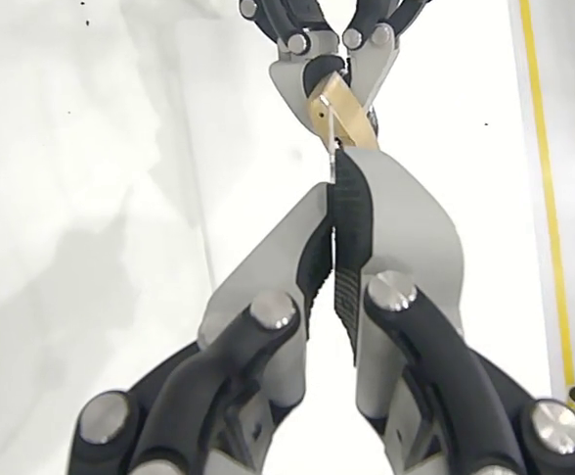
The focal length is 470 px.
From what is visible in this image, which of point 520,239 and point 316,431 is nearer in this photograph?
point 316,431

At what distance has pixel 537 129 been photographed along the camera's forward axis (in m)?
1.979

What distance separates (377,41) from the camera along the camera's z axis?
189 mm

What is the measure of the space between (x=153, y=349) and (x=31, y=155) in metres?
0.124

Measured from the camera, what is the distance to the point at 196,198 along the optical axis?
0.288 m

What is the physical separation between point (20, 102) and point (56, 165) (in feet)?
0.120

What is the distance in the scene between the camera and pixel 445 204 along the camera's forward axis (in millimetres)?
420

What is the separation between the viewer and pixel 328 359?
341mm

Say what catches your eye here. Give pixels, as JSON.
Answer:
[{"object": "lock", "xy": [346, 117]}]

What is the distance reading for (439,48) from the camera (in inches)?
16.55

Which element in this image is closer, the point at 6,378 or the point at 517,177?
the point at 6,378

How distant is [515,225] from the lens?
0.488 metres

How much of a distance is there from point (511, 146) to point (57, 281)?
0.457 meters

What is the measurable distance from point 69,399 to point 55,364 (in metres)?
0.020

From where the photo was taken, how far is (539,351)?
50.9cm

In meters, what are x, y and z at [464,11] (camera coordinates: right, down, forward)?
(0.186, -0.232, 0.445)

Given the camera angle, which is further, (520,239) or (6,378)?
(520,239)

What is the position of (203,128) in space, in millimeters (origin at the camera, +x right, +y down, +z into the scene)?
(-50, -69, 290)
